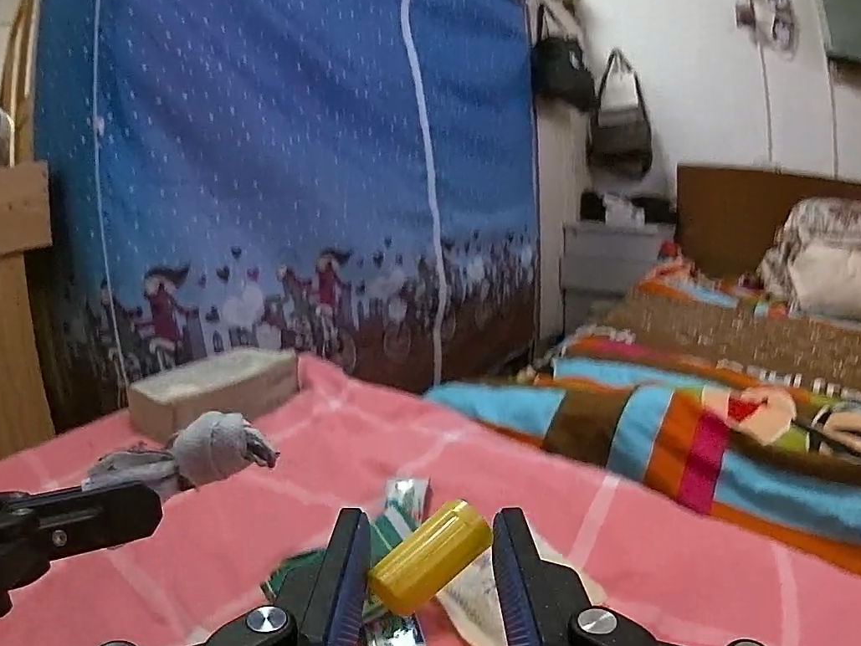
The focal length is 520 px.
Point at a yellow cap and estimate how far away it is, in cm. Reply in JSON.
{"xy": [430, 557], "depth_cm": 11.2}
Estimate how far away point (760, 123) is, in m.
1.757
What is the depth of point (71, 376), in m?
0.872
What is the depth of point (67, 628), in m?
0.172
